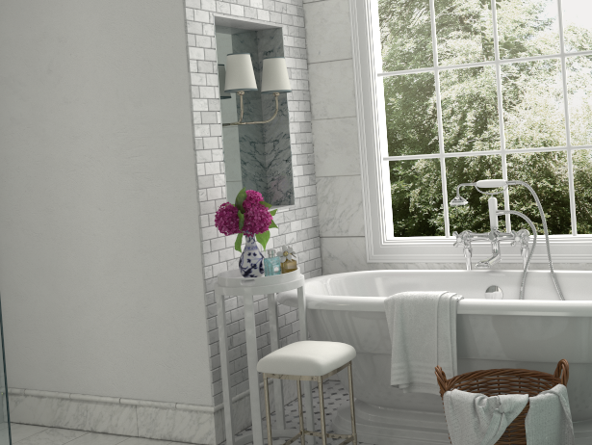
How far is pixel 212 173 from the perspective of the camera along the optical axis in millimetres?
4546

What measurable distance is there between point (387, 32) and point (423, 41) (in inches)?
20.0

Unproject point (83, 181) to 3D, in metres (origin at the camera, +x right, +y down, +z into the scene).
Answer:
(-1.18, -0.23, 4.85)

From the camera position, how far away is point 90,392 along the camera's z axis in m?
4.99

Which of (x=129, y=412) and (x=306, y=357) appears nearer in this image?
(x=306, y=357)

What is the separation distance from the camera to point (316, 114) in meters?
5.42

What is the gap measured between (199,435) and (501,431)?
1.91 meters

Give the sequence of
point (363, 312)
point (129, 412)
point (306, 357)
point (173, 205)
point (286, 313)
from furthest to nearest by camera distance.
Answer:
point (286, 313), point (129, 412), point (173, 205), point (363, 312), point (306, 357)

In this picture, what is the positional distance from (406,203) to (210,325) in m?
6.50

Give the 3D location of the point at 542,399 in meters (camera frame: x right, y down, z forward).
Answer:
(0.95, 0.68, 3.29)

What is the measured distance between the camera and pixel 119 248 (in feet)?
15.6

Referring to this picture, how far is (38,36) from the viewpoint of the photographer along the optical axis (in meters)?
4.91

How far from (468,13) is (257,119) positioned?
5601 mm

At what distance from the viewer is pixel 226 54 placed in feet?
16.4

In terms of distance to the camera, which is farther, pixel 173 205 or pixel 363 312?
pixel 173 205

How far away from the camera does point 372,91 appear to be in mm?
5199

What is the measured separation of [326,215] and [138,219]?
51.3 inches

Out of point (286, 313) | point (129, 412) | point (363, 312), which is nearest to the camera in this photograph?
point (363, 312)

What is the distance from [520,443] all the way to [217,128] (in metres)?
2.26

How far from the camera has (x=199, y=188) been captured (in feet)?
14.6

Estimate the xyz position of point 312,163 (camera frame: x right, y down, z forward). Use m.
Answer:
(0.11, -0.38, 5.45)

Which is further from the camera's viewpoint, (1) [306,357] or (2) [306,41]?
(2) [306,41]

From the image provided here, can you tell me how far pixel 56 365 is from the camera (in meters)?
5.11
